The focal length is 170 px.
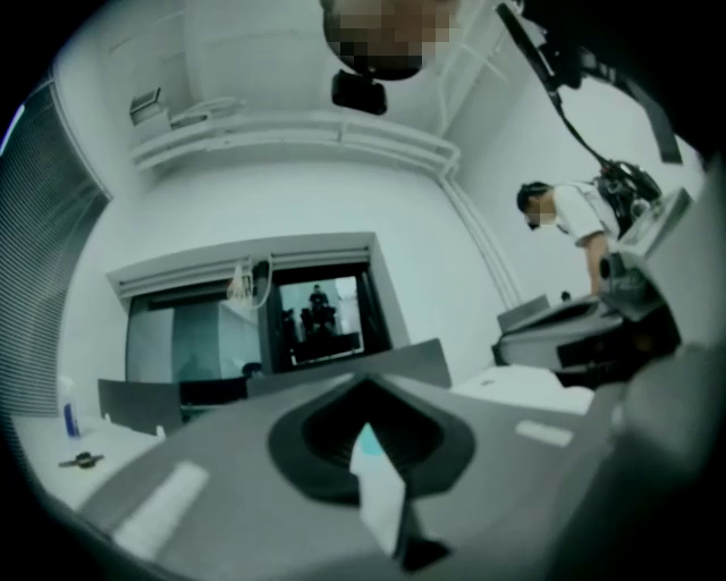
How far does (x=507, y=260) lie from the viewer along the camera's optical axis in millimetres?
1404

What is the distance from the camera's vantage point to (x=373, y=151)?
56.26 inches

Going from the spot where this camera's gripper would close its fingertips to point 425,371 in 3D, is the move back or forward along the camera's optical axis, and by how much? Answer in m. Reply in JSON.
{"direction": "forward", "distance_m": 0.543}

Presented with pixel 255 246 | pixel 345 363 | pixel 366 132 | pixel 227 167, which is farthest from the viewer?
pixel 366 132

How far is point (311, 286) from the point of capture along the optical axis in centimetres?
131.4

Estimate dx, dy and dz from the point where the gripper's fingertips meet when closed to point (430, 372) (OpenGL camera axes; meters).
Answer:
(0.265, -0.288, -0.545)

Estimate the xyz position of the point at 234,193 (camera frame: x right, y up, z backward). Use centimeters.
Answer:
(-98.2, 73.7, -99.8)

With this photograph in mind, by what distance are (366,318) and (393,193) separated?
1149 mm

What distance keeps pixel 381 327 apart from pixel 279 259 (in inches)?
32.95

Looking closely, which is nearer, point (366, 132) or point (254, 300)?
point (254, 300)

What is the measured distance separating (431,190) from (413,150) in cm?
48.3

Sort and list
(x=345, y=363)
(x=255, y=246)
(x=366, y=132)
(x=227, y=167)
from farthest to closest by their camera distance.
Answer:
(x=366, y=132), (x=227, y=167), (x=255, y=246), (x=345, y=363)

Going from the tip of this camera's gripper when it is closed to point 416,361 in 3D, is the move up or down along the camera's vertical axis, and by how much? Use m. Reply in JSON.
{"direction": "down", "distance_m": 0.235}

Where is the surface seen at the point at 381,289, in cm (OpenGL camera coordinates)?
(11.4, 1.1, -117.5)

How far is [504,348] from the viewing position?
0.112 metres

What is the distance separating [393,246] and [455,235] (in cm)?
75.0

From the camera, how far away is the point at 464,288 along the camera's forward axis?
119.1 cm

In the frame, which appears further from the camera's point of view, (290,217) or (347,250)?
(347,250)

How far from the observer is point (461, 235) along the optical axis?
58.49 inches

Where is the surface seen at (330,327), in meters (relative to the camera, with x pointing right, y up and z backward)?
(-0.256, -0.267, -1.243)

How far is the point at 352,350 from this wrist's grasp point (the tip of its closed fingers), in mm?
1181

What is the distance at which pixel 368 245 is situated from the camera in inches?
50.06

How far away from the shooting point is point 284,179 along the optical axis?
1175 millimetres

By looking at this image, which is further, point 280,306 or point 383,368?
point 280,306

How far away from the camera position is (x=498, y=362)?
0.699 metres

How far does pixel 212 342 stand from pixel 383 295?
123.2cm

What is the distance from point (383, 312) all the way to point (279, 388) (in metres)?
0.811
